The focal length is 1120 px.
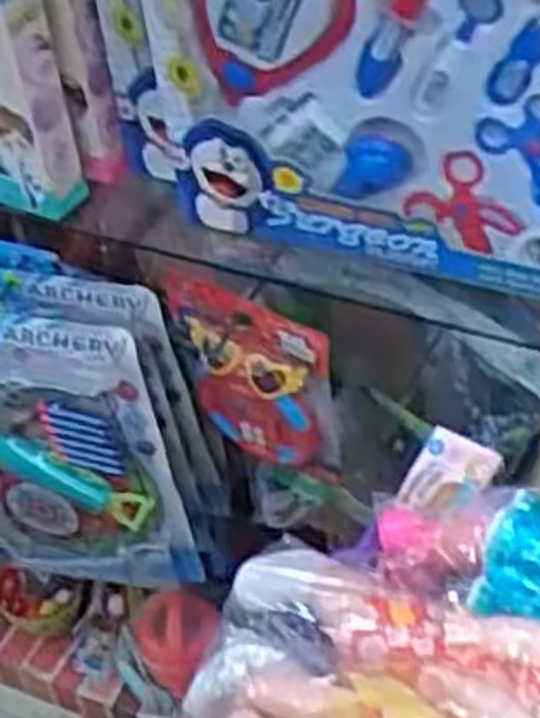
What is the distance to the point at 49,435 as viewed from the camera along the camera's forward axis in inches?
45.26

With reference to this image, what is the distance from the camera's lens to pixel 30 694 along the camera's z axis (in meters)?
1.604

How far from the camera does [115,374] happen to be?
108.0cm

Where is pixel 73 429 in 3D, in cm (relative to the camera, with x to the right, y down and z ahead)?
(-19.6, 7.2, 113.7)

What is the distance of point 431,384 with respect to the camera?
103.7 cm

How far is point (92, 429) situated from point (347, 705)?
0.615 meters

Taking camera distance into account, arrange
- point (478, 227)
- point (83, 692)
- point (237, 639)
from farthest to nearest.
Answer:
point (83, 692), point (478, 227), point (237, 639)

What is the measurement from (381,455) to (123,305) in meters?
0.297

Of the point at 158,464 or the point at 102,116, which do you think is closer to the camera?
the point at 102,116

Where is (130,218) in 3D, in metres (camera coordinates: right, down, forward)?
(-0.112, -0.111, 0.937)

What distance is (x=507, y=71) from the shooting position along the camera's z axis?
2.391 feet

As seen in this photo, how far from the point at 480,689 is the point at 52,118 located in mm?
557

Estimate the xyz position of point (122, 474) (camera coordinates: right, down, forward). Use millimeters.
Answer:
(-153, 121, 1167)

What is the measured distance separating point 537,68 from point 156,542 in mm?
692

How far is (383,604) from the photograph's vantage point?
0.610m

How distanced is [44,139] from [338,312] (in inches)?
11.82

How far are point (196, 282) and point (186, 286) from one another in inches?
0.47

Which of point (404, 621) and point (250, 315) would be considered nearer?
point (404, 621)

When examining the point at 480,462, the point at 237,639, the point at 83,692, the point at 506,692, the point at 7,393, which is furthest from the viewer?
the point at 83,692

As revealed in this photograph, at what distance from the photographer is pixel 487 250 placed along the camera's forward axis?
2.663 feet

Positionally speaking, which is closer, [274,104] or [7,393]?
[274,104]

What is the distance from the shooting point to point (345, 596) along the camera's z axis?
0.628 meters

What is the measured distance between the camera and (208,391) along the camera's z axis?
1104mm
